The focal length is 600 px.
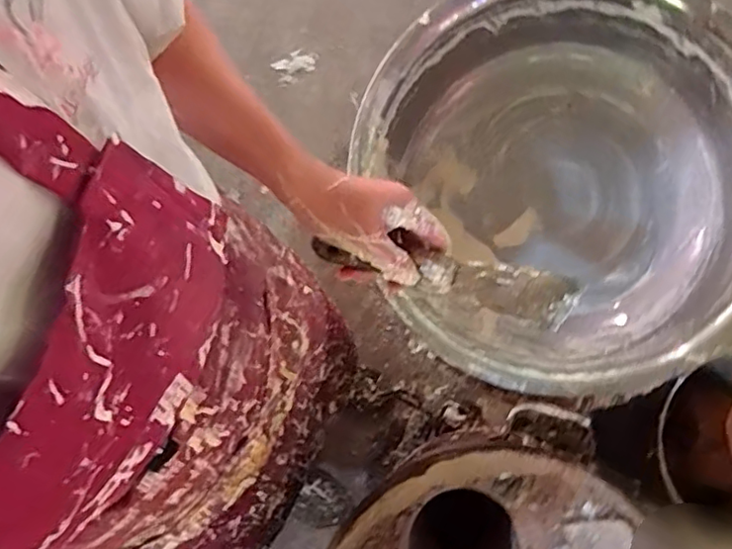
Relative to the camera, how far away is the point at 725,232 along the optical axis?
0.74 meters

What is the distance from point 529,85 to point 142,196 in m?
0.70

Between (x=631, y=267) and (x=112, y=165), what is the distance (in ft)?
2.31

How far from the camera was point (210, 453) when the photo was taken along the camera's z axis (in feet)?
1.53

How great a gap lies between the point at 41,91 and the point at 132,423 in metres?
0.16

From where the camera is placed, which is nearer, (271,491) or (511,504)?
(511,504)

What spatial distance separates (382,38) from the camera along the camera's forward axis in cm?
157.6

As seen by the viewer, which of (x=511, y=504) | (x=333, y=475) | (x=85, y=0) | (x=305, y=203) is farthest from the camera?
(x=333, y=475)

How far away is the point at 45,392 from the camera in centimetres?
24.2

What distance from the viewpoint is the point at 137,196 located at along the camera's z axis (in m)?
0.29

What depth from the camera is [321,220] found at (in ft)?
1.48

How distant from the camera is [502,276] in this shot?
48.0 cm

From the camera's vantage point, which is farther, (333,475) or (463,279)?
(333,475)

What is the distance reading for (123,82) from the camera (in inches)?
12.09

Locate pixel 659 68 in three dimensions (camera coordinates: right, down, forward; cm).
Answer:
(40.5, -28.4, 78.5)

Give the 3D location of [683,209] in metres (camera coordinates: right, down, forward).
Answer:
(0.448, -0.092, 0.799)

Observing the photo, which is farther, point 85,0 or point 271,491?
point 271,491

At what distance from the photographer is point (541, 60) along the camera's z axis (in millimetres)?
839

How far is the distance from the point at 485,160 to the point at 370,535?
537mm

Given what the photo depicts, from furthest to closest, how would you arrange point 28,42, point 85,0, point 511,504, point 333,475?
point 333,475, point 511,504, point 85,0, point 28,42

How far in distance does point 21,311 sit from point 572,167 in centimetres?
72.9

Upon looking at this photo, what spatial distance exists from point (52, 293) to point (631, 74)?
2.626 ft

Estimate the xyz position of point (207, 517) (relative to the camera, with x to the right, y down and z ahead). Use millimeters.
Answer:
(-146, 229, 595)
